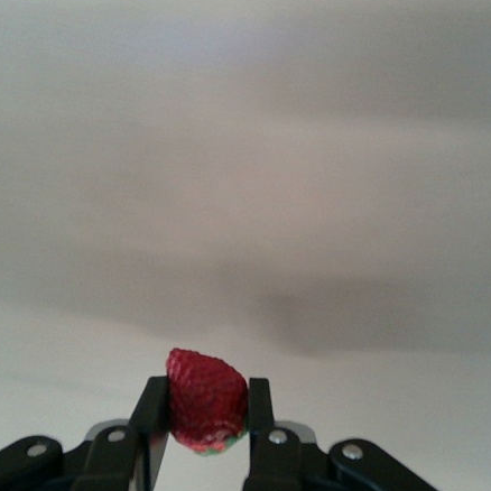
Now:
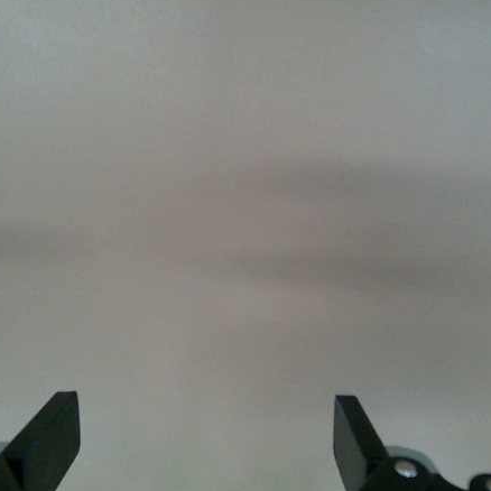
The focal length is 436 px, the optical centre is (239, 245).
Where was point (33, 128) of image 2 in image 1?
[62, 131]
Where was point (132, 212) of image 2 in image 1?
[283, 301]
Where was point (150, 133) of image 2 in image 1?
[337, 132]
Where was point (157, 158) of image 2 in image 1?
[349, 191]
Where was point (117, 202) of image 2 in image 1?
[250, 281]
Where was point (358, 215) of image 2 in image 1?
out of view
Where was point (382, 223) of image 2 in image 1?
out of view
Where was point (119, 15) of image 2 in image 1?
out of view
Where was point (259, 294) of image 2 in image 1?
out of view
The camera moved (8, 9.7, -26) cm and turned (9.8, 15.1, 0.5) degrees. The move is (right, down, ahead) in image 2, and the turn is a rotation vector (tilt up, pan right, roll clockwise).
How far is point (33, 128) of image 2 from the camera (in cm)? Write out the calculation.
In image 1: (62, 131)
Lens distortion: small
Corrected for the turn = (62, 131) rotated by (-9.8, -15.1, -0.5) degrees = (-84, 199)
Shift in x = -84 - 33 = -117 px
Pixels from centre = -84 - 239 = -323 px
Depth = (focal length * move right - pixels from centre * move ahead) / shift = (436 * 8 - (-323) * (-26)) / (-117) = (3488 - 8398) / (-117) = -4910 / (-117) = 42.0 cm
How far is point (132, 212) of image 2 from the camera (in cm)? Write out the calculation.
In image 1: (283, 301)
Lens distortion: small
Corrected for the turn = (283, 301) rotated by (-9.8, -15.1, -0.5) degrees = (167, 381)
Shift in y = 381 - 212 = 169 px
Pixels from centre = 381 - 245 = 136 px
Depth = (focal length * move down - pixels from centre * move ahead) / shift = (436 * 9.7 - 136 * (-26)) / 169 = (4229.2 - (-3536)) / 169 = 7765.2 / 169 = 45.9 cm
